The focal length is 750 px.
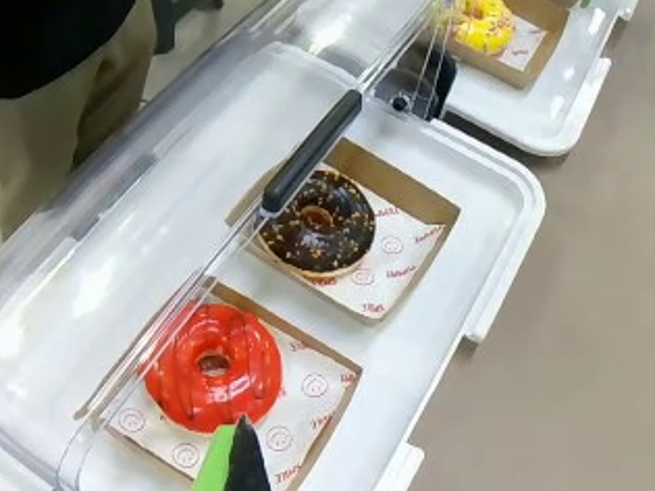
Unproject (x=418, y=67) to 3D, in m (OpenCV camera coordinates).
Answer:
(0.076, -0.150, 0.618)

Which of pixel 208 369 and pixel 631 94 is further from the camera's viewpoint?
pixel 631 94

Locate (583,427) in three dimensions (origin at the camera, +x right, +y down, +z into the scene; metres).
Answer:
(0.194, 0.142, 0.545)

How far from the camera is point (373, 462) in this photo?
50.1 cm

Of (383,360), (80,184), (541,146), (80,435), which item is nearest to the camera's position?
(80,435)

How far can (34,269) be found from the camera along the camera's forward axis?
37.5 centimetres

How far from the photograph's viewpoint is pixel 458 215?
602 millimetres

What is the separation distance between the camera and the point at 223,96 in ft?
1.437

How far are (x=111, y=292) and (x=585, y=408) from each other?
0.376 m

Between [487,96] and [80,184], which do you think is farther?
[487,96]

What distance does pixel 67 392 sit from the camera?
33.8 centimetres

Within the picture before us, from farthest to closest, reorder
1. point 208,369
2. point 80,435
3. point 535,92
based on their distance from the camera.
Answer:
point 535,92, point 208,369, point 80,435

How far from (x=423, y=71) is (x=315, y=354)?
254mm

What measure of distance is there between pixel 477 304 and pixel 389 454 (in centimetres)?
13.5

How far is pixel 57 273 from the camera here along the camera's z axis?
14.58 inches

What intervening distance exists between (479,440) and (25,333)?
32.8 cm

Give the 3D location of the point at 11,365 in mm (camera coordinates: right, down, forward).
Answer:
(-156, 60, 348)

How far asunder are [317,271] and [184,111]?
0.170m

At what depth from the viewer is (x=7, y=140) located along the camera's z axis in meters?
0.837

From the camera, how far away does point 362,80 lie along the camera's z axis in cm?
44.5

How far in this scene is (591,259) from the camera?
24.91 inches

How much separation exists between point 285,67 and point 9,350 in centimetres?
22.9

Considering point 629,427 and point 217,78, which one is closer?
point 217,78
